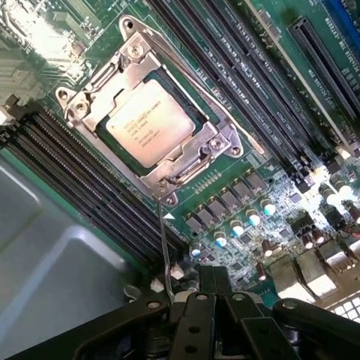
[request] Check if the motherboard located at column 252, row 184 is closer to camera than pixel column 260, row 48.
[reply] no
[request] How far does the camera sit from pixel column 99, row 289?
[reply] 20.1 centimetres
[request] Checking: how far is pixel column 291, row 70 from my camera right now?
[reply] 16.2 centimetres
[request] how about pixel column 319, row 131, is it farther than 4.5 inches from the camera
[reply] yes
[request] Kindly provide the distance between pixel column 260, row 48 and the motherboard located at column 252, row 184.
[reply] 8.0 centimetres
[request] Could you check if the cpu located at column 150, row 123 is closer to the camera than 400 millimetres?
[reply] yes
